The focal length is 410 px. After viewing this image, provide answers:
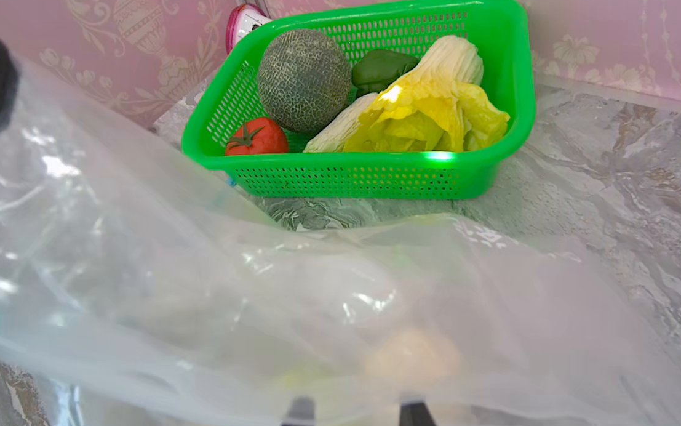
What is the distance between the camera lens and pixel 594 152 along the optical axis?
0.431 meters

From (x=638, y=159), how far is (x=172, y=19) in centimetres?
73.1

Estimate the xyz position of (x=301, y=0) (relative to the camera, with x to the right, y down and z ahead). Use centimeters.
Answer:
(-6.9, -36.5, 74.0)

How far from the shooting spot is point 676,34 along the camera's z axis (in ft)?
1.346

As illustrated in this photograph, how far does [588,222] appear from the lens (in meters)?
0.389

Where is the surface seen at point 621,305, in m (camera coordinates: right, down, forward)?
(0.233, 0.070, 0.340)

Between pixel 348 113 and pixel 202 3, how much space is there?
0.445 meters

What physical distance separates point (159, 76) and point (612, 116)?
70.9 centimetres

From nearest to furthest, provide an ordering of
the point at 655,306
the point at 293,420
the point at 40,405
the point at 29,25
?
the point at 293,420
the point at 655,306
the point at 40,405
the point at 29,25

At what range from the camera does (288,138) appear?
1.829ft

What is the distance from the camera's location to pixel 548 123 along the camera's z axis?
0.470m

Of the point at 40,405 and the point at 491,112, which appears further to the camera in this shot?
the point at 40,405

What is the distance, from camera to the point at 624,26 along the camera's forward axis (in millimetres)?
435

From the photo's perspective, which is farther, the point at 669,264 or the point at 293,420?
the point at 669,264

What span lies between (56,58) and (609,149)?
0.750 m

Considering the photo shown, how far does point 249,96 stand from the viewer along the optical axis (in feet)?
1.859

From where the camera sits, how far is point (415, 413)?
8.8cm

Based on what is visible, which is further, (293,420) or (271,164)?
(271,164)

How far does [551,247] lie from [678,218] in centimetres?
11.3

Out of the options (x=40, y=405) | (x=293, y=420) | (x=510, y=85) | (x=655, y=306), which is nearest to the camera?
(x=293, y=420)

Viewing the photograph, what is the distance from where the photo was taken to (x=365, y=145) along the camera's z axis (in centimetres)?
45.6

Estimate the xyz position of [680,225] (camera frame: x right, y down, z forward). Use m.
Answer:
(0.307, 0.009, 0.365)

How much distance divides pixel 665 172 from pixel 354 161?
309mm
